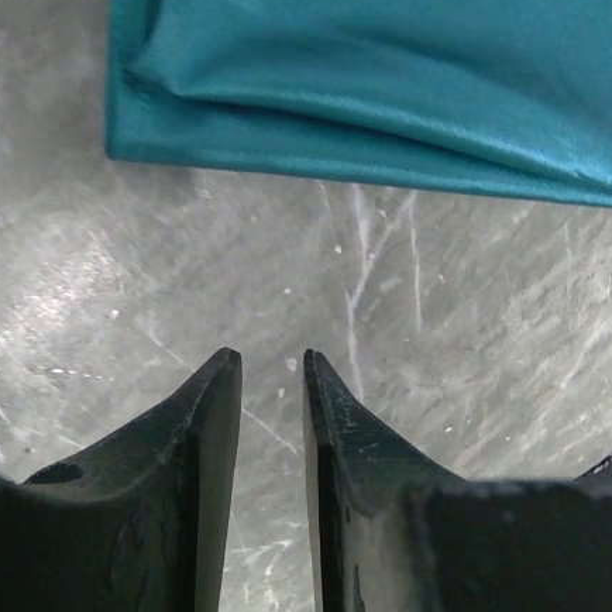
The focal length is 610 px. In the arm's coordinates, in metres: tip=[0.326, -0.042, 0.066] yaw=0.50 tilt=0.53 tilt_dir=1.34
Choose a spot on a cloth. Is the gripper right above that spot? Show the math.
Cloth: pixel (518, 72)
Going straight down, the gripper lands at: (210, 260)
Gap right in the image ~ 0.105 m
Gap up in the image ~ 0.054 m
Image right, in the arm's axes = (cos(yaw), sin(yaw)) = (cos(0.50), sin(0.50)) = (0.878, 0.479)
Image up, in the arm's axes = (-sin(yaw), cos(yaw)) = (-0.479, 0.878)
Move = gap right * image right + gap up * image up = 0.105 * (0.878, 0.479) + 0.054 * (-0.479, 0.878) = (0.066, 0.098) m
New position = tip + move = (0.326, -0.042) + (0.066, 0.098) = (0.392, 0.056) m
Distance to move = sqrt(0.066**2 + 0.098**2) = 0.118 m
Lined up (within 0.02 m)? 0.118 >= 0.02, so no
